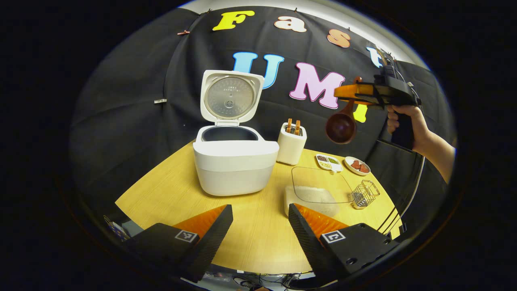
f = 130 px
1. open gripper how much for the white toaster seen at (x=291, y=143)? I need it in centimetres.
11.9 cm.
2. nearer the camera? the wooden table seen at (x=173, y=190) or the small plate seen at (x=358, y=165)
The wooden table.
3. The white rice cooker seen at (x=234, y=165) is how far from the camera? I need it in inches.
11.4 in.
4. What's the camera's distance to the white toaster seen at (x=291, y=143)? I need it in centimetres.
53.2 cm.
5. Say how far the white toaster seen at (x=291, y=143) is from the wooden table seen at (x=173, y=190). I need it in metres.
0.493 m.
